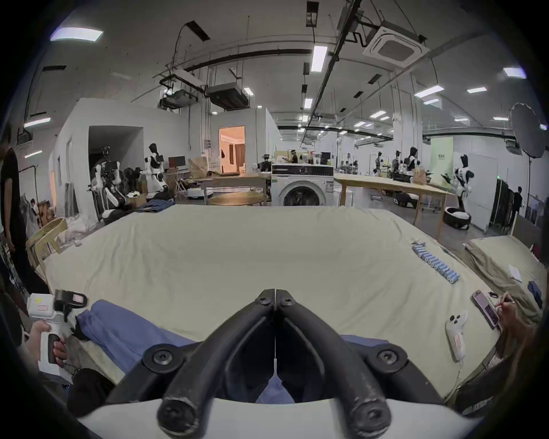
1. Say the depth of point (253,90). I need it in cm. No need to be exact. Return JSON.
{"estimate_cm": 638}
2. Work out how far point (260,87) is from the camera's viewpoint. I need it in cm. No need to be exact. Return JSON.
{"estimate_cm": 629}
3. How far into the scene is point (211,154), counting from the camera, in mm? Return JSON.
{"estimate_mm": 6092}
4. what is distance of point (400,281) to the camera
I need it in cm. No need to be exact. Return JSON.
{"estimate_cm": 36}
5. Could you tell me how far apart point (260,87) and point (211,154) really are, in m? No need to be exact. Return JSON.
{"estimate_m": 4.29}
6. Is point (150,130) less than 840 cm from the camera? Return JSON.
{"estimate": true}
